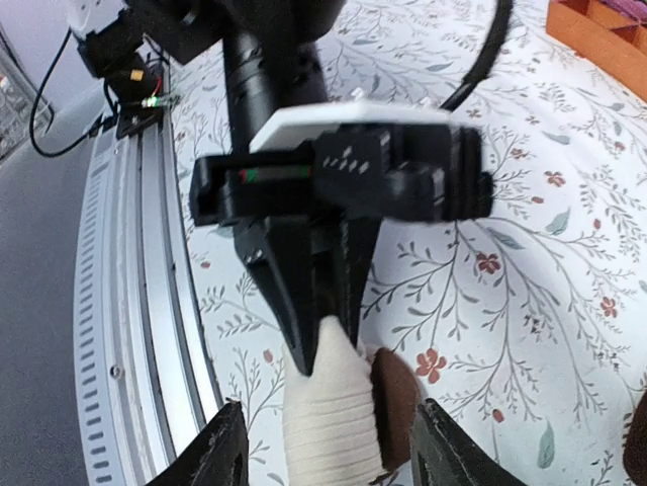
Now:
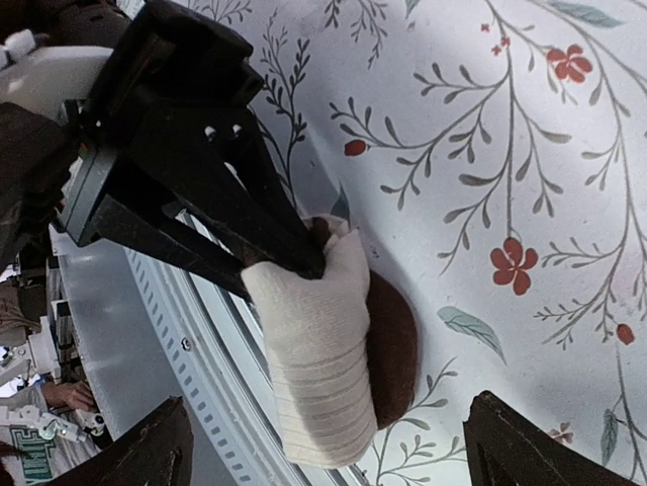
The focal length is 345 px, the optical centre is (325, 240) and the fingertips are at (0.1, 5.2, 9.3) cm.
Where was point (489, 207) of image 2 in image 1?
[422, 329]
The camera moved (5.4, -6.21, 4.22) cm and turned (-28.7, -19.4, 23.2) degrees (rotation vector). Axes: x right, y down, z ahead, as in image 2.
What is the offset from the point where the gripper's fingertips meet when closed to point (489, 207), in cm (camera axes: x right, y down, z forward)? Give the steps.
Match in image 1: (422, 329)
Lens distortion: large, but it mostly cancels out here
With the camera's turn undone = (422, 329) rotated by (28.7, 19.4, -23.2) degrees = (568, 71)
Shift in y = 71 - 207 = -136 px
Pixels from centre = 71 - 240 = -169 px
Depth = (focal length * move down - pixels from centre * move ahead) / shift = (345 * (-6.21) - (-169) * 4.22) / (-136) = (-2142.45 - (-713.18)) / (-136) = -1429.27 / (-136) = 10.5 cm
Right of the camera ~ 5.4 cm
Down from the camera ~ -1.1 cm
From the fingertips = (right, down, depth) - fingertips = (5.4, -1.1, 10.5) - (0.1, 5.2, 9.3) = (5.3, -6.3, 1.2) cm
Would closing now pinch that exact spot? no
